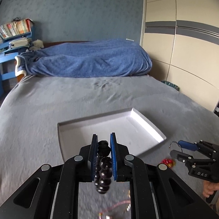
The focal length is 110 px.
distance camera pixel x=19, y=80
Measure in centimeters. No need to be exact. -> Its depth is about 70 cm.
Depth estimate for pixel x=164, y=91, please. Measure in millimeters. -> 788 mm, roughly.
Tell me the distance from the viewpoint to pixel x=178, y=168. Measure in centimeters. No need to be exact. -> About 24 cm.
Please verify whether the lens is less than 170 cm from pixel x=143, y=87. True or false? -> true
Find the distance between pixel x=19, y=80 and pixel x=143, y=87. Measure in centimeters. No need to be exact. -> That's roughly 108 cm.
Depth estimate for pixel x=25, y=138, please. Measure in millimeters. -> Approximately 265 mm.
